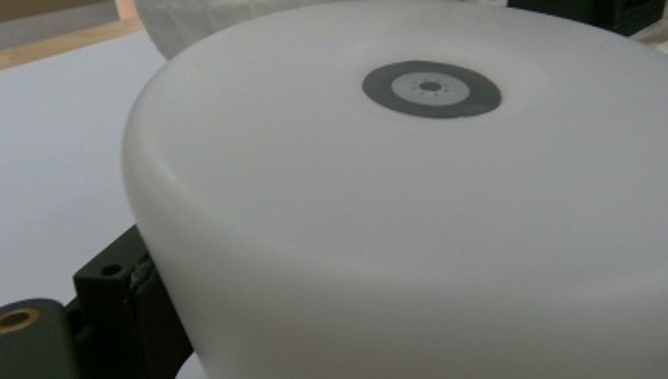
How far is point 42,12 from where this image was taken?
1322 millimetres

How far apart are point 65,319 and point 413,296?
69 mm

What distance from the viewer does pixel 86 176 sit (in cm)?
23.8

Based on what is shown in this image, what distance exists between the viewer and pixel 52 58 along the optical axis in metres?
0.353

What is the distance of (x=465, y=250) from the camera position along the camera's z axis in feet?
0.168

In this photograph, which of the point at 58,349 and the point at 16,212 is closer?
the point at 58,349

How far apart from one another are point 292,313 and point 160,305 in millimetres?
44

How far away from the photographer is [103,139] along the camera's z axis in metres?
0.266

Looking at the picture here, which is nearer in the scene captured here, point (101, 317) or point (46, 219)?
point (101, 317)

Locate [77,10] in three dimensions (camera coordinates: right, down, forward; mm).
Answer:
(-922, -644, 1555)

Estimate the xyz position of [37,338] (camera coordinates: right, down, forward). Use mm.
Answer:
(-51, 26, 73)

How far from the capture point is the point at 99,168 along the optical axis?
0.245 m

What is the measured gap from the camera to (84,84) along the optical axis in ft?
1.051

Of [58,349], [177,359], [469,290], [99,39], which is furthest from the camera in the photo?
[99,39]

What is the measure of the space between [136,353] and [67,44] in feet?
1.420

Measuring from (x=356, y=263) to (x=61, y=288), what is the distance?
0.179m

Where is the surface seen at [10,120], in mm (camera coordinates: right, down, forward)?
(-207, -44, 278)

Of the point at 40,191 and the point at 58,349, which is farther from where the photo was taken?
the point at 40,191

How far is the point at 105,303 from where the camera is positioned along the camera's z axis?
8.0cm

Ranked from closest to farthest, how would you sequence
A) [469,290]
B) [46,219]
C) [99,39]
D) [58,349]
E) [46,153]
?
[469,290] → [58,349] → [46,219] → [46,153] → [99,39]

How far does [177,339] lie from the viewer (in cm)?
9.0

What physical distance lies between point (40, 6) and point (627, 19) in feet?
5.248

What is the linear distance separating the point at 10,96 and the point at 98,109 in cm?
6.5
